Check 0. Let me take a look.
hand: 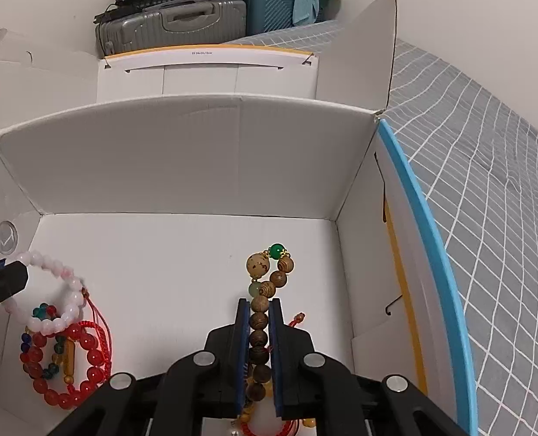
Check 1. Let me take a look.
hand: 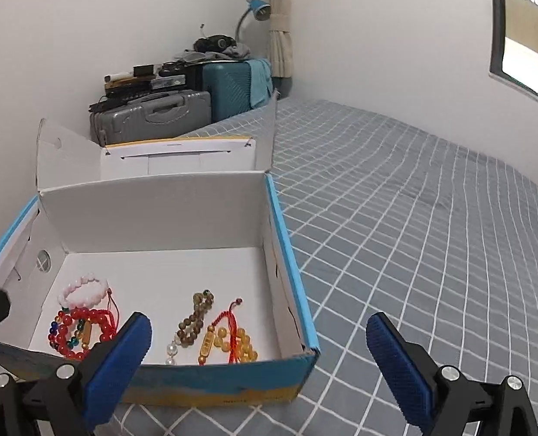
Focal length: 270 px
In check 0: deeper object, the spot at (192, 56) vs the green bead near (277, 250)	the spot at (192, 56)
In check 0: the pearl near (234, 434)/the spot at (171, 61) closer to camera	the pearl near (234, 434)
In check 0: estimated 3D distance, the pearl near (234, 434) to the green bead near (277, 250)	5.2 inches
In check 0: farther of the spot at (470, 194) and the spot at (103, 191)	the spot at (470, 194)
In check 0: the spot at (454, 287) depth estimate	3.6 inches
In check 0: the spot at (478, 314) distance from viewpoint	8.1 inches
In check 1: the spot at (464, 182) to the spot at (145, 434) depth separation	22.5 inches
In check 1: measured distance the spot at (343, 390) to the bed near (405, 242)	12.2 inches
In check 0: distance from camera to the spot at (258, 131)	6.9 inches
